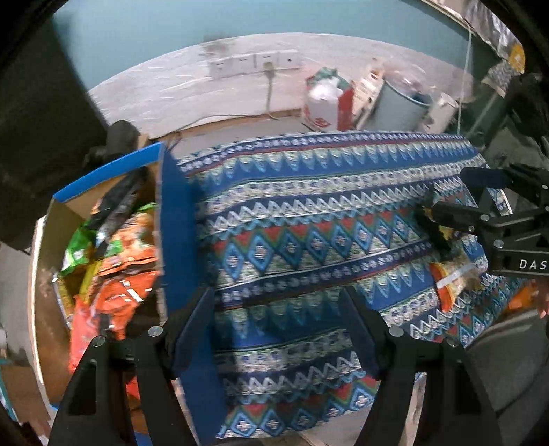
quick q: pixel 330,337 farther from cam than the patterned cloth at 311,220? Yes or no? no
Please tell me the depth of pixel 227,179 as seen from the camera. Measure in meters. about 0.29 m
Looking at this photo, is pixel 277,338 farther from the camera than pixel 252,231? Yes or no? no
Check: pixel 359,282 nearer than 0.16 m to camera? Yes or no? no
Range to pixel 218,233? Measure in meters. about 0.27 m
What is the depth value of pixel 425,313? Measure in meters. about 0.22 m
